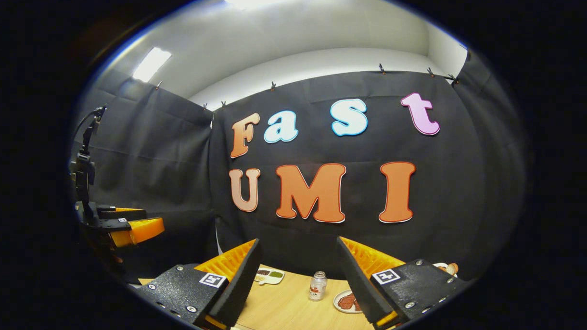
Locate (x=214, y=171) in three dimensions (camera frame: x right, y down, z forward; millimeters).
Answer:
(-624, 53, 1100)

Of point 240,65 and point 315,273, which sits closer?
point 315,273

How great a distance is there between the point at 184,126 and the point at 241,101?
21.03 inches

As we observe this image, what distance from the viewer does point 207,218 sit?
0.988 meters

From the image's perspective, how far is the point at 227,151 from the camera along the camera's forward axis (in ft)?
3.478

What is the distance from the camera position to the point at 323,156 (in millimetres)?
736

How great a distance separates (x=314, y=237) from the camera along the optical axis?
67.4 centimetres

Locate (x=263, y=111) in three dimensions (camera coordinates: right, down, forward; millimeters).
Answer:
(-200, -408, 972)

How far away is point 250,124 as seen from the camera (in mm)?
993

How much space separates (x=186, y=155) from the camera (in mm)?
972

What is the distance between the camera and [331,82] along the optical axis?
0.798 m

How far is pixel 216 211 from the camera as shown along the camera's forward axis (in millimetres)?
1036

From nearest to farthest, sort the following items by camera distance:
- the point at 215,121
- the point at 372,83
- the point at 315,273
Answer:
the point at 315,273 → the point at 372,83 → the point at 215,121

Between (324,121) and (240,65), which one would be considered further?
(240,65)

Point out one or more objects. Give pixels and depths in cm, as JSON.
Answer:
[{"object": "small bottle", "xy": [316, 285], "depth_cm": 36.3}]

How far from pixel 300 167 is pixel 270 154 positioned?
21.2 centimetres

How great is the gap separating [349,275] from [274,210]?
75.1 centimetres

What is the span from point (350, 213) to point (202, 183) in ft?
3.473
